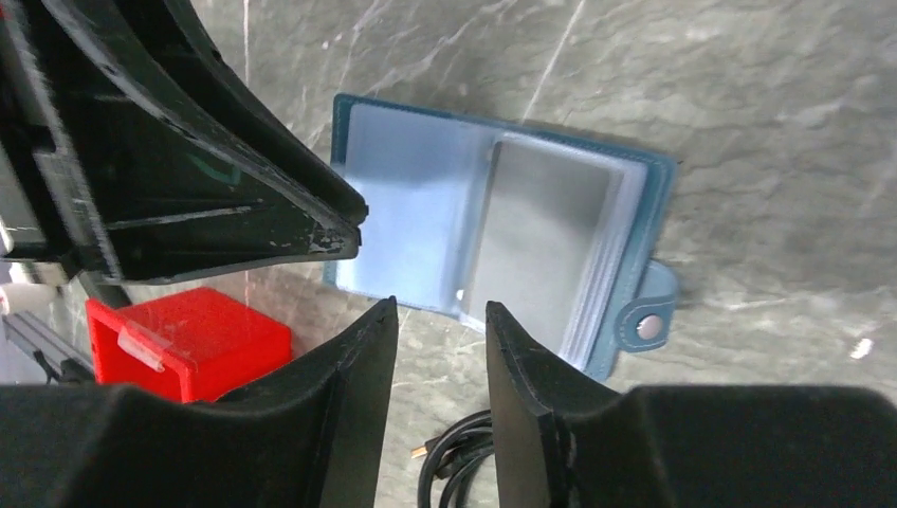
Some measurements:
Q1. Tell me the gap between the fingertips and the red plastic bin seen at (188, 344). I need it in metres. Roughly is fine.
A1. 0.21

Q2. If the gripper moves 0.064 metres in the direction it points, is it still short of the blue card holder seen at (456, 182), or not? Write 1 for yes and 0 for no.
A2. 1

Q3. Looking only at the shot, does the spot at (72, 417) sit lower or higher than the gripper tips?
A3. lower

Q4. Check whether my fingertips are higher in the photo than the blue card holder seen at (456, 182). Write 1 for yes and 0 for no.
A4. 0

